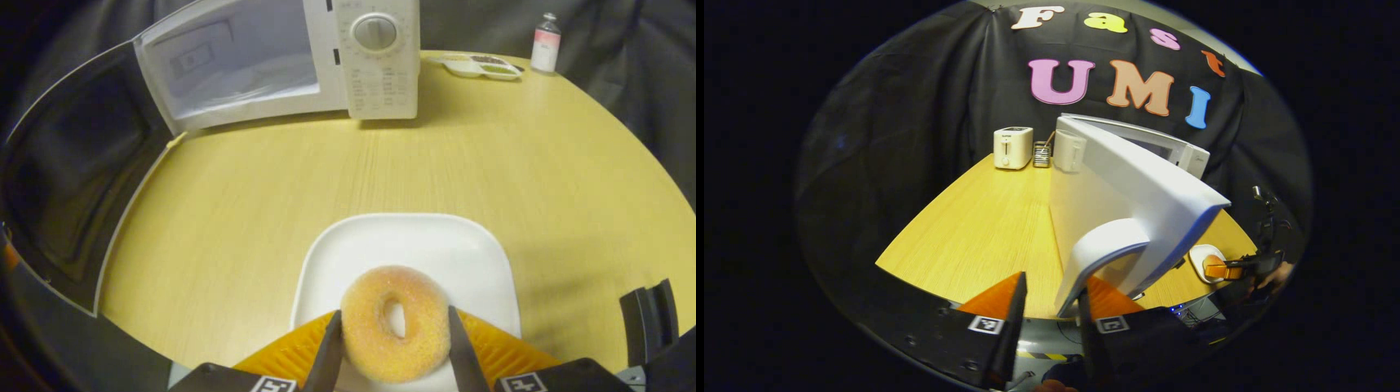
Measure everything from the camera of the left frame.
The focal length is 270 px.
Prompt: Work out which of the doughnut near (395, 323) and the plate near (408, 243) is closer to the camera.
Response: The doughnut.

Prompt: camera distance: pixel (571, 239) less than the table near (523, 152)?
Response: Yep.

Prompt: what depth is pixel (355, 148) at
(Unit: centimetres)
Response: About 28.1 centimetres.

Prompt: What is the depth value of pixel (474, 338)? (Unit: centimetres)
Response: About 9.6 centimetres.

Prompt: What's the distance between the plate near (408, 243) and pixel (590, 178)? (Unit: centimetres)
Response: About 22.5 centimetres.

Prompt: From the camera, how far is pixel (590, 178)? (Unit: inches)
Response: About 7.6 inches.

